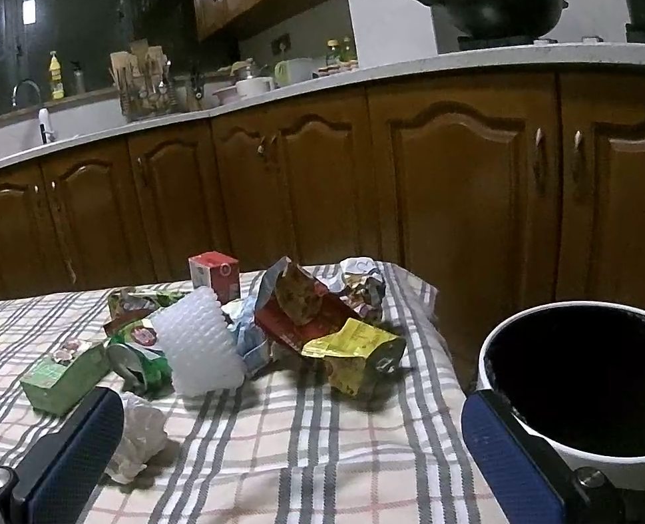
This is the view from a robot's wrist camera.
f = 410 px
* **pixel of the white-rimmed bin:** (600, 395)
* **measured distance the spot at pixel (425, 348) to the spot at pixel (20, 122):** 2048 mm
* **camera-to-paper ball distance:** 233 mm
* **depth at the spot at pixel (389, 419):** 275 mm
